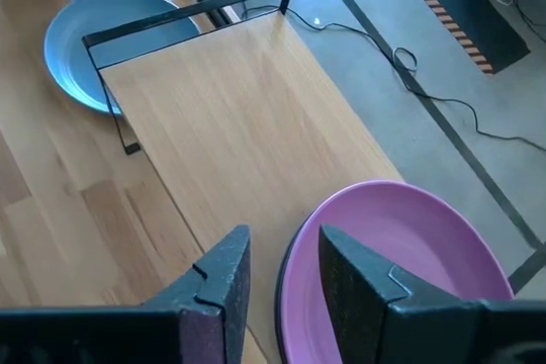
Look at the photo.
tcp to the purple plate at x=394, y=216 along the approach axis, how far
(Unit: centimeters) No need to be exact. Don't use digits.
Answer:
fifteen centimetres
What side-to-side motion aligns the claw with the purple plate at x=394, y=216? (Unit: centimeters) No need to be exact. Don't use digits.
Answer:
ten centimetres right
